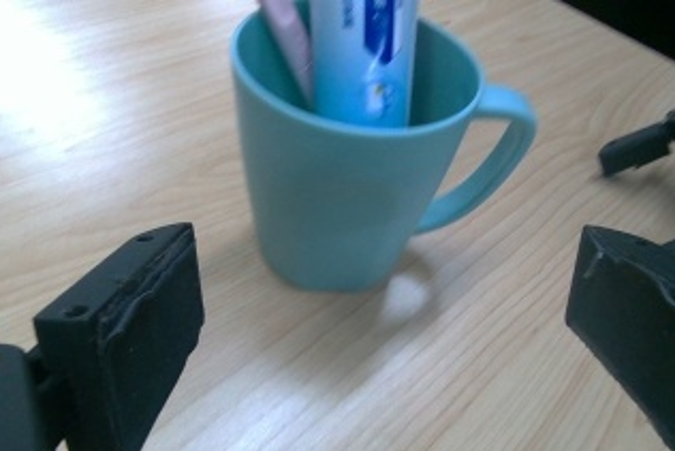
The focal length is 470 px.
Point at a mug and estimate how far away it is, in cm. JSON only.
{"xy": [344, 178], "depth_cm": 15.4}
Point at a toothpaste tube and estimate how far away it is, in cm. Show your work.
Pixel: (364, 28)
Opposite edges: (315, 63), (411, 63)
Apparent span = 411 - 315 = 96 px
True span ≈ 3.4 cm
Depth = focal length * true span / apparent span = 470 * 3.4 / 96 = 16.6 cm
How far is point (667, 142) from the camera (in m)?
0.281
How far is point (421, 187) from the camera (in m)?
0.166
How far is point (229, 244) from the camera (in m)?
0.226
